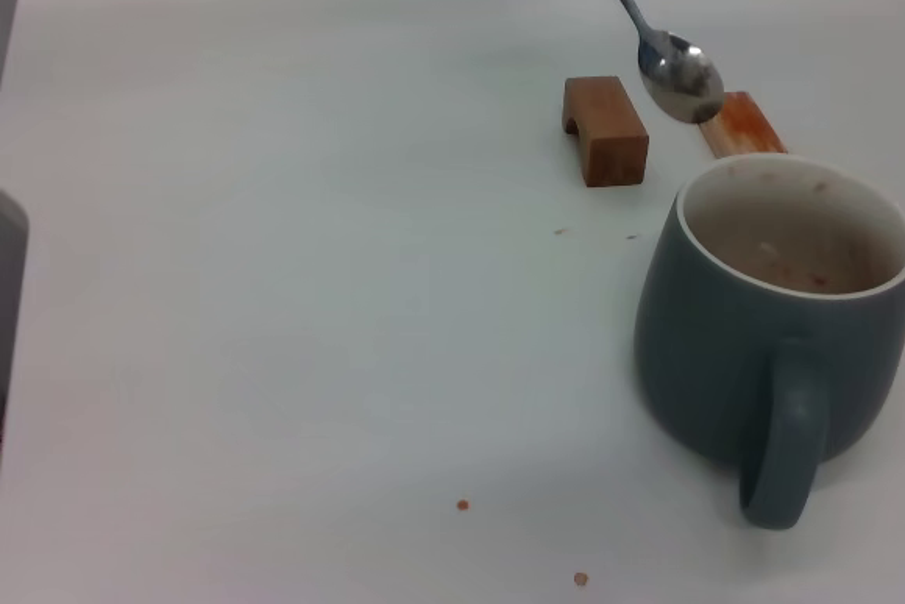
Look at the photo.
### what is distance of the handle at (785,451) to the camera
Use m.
0.286 m

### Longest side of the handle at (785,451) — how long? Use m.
0.056 m

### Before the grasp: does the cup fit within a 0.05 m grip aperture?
no

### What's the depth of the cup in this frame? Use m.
0.295 m

